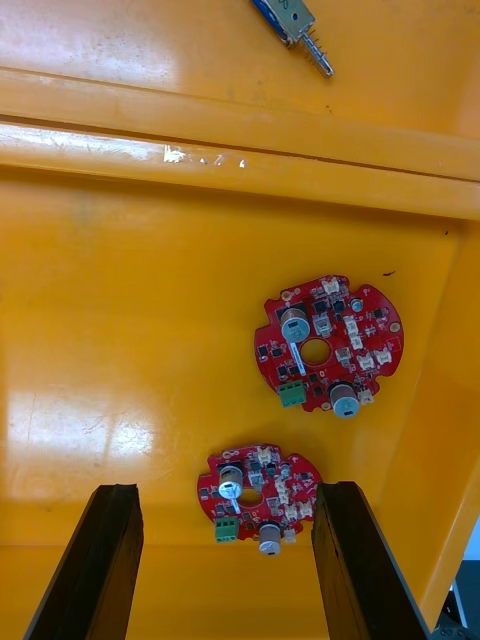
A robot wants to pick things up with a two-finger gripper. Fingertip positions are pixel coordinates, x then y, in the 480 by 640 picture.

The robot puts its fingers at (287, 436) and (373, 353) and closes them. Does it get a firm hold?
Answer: No

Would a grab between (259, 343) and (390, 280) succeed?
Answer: Yes

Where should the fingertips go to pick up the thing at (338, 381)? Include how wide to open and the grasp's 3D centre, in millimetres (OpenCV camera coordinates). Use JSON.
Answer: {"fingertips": [[271, 400], [402, 363]], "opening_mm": 90, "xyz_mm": [70, 47, 259]}

